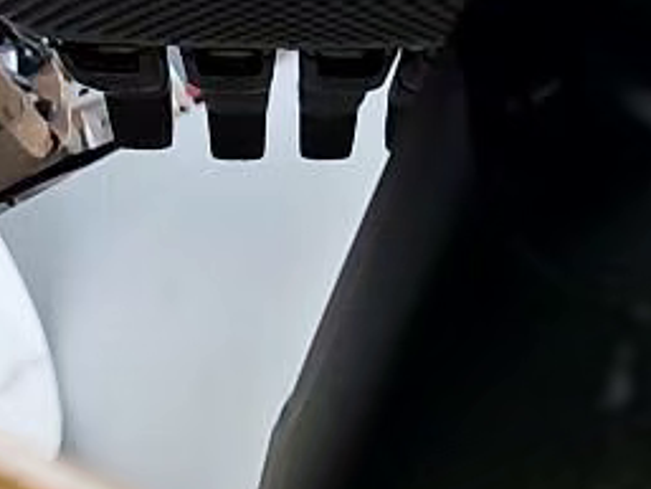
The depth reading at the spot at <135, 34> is 8 cm.
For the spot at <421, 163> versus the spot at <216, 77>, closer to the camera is the spot at <421, 163>.
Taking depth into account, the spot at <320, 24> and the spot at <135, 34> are 2 cm apart.
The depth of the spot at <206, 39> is 8 cm.
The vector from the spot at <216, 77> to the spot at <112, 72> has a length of 2 cm.
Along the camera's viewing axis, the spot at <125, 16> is 8 cm out.
